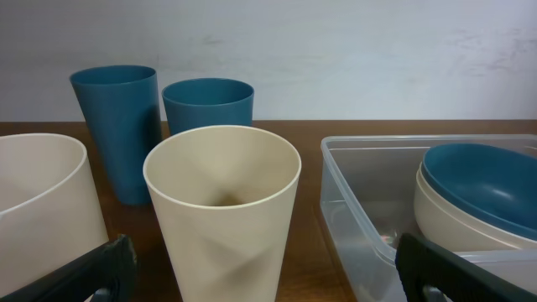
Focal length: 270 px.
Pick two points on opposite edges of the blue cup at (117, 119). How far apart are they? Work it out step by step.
Actual size ≈ 18.0 cm
Edge pixels: (111, 66), (127, 204)
Size in the image = √((127 − 111)² + (204 − 66)²) = 139 px
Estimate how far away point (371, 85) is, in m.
0.641
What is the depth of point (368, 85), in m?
0.642
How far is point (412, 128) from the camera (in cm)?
64.5
